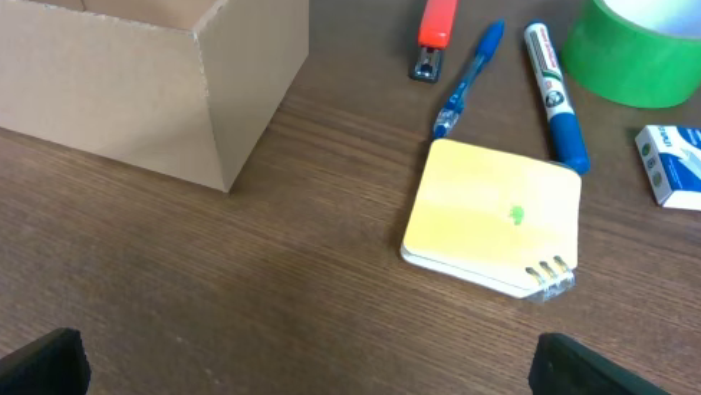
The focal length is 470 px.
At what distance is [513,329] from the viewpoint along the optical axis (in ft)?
0.727

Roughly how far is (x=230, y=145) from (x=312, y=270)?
7.7 centimetres

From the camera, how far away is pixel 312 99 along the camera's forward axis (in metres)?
0.305

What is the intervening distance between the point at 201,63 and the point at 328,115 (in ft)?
0.403

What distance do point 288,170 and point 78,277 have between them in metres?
0.123

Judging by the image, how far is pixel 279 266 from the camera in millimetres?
232

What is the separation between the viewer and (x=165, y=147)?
237 mm

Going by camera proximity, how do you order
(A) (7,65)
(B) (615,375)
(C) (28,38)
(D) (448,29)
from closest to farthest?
(B) (615,375) → (C) (28,38) → (A) (7,65) → (D) (448,29)

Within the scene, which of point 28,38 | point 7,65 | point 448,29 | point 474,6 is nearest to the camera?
point 28,38

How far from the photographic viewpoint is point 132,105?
0.711ft

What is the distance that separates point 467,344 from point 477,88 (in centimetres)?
17.8

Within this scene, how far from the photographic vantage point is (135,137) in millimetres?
237

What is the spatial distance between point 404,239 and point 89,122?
17.7 centimetres

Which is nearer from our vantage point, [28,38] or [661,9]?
[28,38]

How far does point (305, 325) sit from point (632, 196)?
197mm

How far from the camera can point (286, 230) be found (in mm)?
244

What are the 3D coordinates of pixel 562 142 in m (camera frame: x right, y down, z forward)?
(0.122, -0.032, 0.279)

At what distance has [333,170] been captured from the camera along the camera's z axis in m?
0.271

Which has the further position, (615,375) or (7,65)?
(7,65)

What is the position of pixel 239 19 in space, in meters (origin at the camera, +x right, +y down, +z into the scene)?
(-0.050, -0.080, 0.202)

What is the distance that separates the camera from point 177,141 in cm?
23.0

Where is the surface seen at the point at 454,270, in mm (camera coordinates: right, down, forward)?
(49, 35, 229)

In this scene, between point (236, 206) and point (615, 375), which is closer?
point (615, 375)
